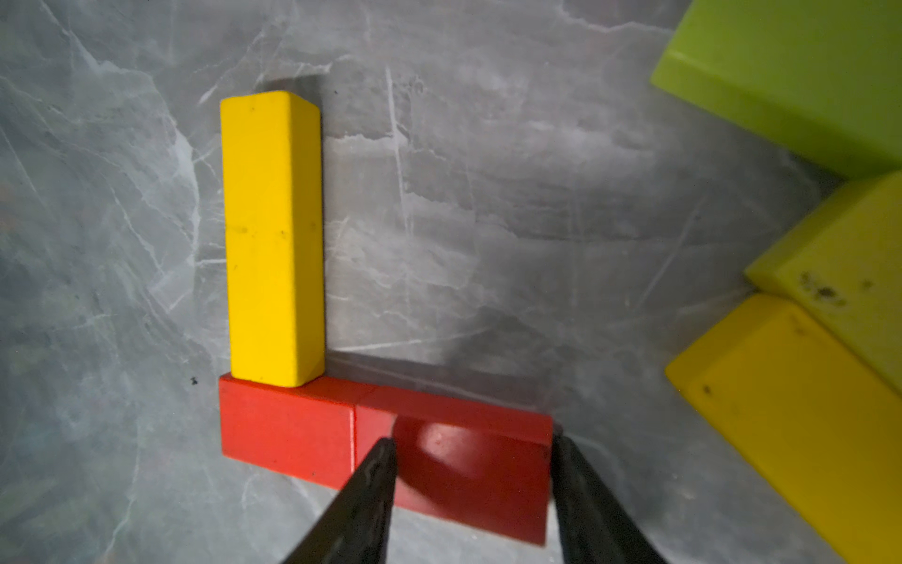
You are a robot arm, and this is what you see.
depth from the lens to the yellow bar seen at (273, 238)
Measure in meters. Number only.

0.104

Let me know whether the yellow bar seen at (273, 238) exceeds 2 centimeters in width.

yep

